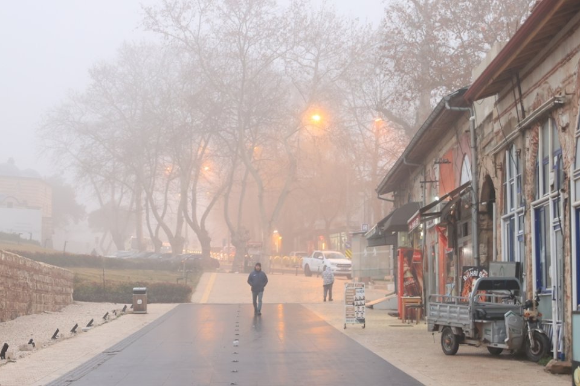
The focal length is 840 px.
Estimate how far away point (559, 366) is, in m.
12.336
